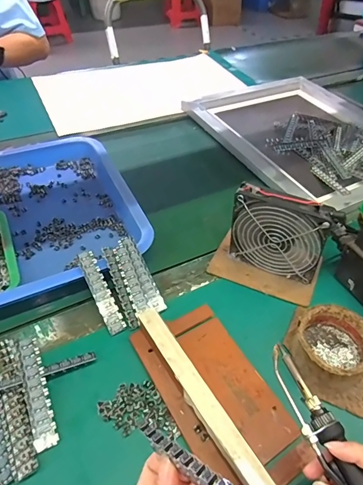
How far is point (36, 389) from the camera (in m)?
0.356
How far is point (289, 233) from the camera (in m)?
0.457
